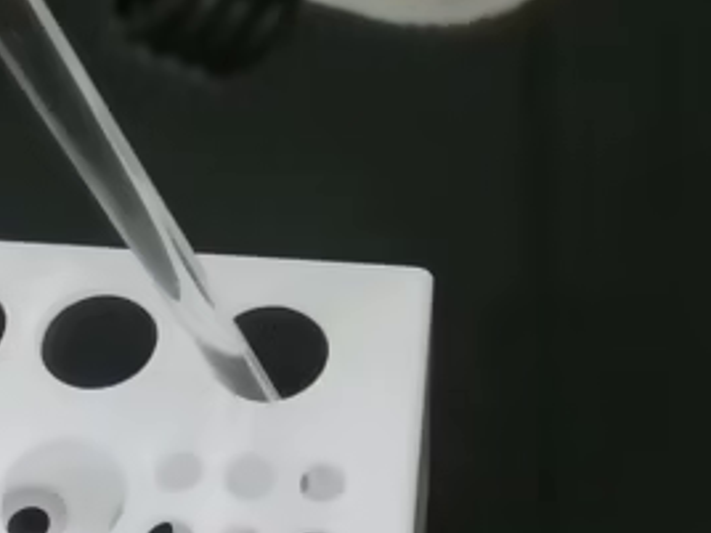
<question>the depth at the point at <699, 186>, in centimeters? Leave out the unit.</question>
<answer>42.2</answer>
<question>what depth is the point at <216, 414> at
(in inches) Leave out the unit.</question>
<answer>11.3</answer>
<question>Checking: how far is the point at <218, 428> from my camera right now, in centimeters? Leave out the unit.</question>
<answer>28.5</answer>
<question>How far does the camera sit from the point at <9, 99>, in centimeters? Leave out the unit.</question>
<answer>44.1</answer>
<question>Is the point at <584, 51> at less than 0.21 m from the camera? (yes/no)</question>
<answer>no</answer>
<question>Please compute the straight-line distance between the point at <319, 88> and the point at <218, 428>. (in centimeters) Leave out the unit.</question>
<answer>17.6</answer>
